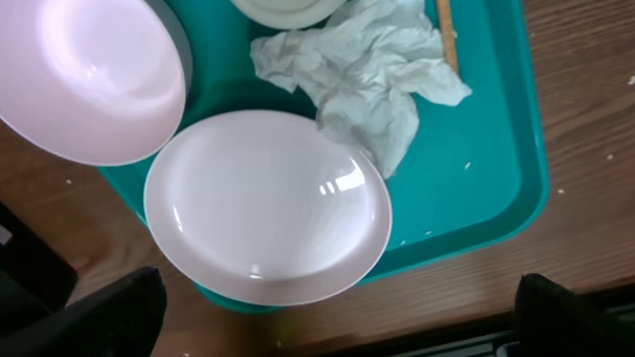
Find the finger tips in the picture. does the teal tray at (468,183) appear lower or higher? In the picture, the teal tray at (468,183) appears higher than the finger tips.
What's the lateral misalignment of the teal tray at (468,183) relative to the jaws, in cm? Something like 10.0 cm to the right.
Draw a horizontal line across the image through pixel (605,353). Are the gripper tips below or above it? In the image, the gripper tips are above pixel (605,353).
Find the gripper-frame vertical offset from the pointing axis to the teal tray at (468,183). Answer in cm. Shift 8.0 cm down.
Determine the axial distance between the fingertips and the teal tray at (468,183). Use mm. I'd say 187 mm.
